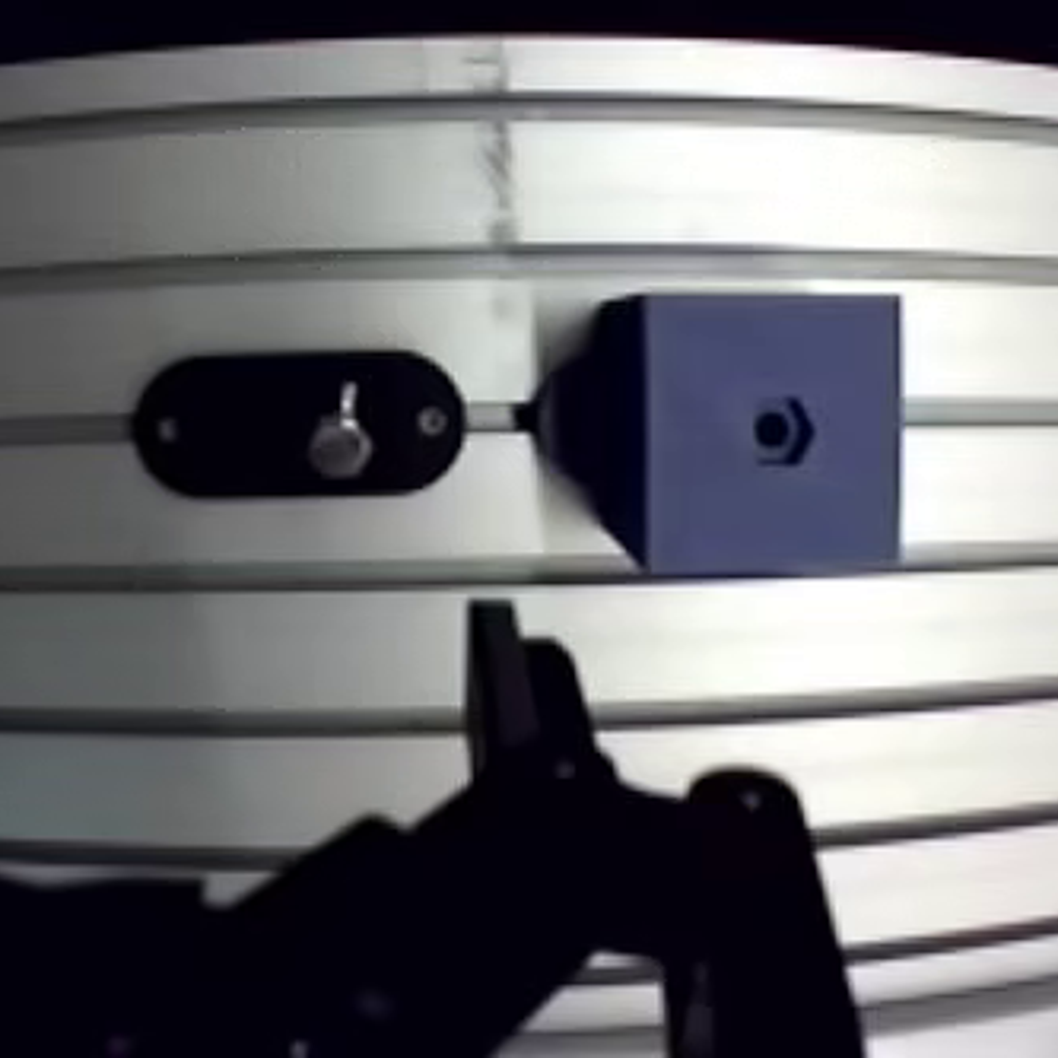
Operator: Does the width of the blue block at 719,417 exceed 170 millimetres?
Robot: no
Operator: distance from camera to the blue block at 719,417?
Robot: approx. 31.6 centimetres
